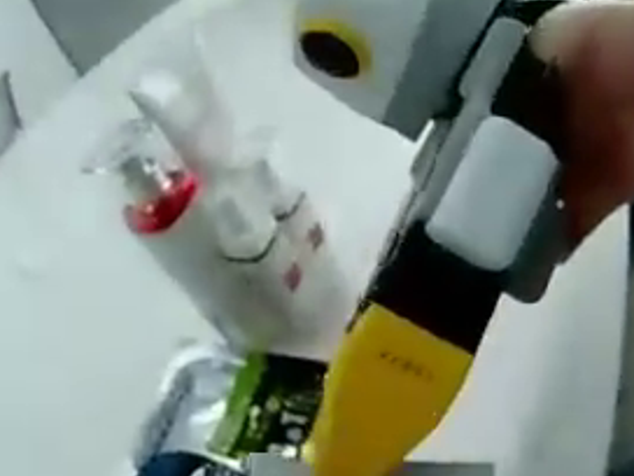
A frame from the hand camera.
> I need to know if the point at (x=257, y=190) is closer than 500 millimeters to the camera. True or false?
true
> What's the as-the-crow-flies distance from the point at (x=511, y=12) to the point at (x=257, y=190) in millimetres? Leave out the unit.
155
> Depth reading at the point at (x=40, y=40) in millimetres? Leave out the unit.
2487
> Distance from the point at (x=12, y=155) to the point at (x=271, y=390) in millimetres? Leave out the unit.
1004
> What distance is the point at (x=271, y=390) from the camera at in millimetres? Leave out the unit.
290
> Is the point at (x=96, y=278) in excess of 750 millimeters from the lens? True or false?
false
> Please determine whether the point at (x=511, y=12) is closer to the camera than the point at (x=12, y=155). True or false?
true
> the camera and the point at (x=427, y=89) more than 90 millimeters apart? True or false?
true
